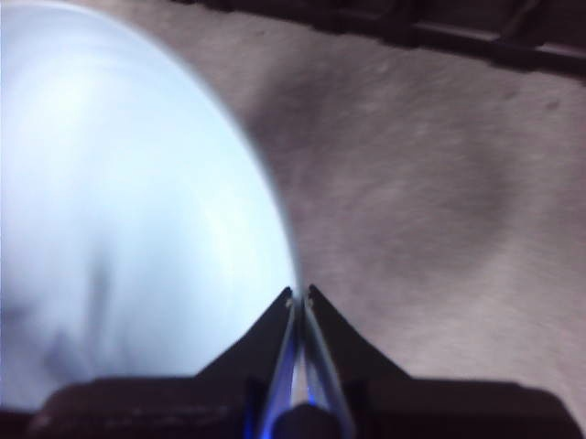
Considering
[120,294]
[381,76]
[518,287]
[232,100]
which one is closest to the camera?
[120,294]

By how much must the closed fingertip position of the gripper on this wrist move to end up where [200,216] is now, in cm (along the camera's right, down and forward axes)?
(-4.5, -2.7, 5.5)

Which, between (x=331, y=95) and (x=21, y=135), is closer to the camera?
(x=21, y=135)

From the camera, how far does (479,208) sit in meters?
0.261

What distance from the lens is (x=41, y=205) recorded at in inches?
8.11

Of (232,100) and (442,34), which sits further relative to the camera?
(232,100)

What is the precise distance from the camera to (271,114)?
12.77 inches

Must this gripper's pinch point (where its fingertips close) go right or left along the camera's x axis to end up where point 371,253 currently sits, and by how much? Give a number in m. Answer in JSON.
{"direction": "right", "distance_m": 0.049}

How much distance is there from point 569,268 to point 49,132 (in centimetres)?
28.7

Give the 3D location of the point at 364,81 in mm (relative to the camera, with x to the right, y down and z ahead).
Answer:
(46, -98, 296)

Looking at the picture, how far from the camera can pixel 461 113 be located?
26.9 centimetres

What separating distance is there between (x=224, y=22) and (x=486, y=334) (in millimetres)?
310

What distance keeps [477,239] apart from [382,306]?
7.6 cm

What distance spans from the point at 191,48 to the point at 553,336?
1.135ft

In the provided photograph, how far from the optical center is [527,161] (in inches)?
9.93

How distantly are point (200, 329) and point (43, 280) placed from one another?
0.092 meters

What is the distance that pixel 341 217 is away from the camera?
0.295 m

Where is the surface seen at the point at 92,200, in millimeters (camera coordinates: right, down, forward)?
(-102, -9, 202)

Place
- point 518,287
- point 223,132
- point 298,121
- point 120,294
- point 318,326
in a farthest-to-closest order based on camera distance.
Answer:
point 298,121 → point 518,287 → point 120,294 → point 223,132 → point 318,326

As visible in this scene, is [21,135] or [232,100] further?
[232,100]

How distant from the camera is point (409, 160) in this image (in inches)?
11.01

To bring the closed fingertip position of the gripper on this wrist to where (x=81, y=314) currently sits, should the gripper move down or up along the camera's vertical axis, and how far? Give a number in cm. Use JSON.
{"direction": "down", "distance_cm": 2.3}

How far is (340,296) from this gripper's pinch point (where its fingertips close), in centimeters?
16.4

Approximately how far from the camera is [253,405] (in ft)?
0.205

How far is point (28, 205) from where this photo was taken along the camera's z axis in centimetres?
20.7

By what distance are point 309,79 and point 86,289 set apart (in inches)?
8.27

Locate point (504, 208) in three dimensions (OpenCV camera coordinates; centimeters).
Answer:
(12.5, -0.6, 25.6)
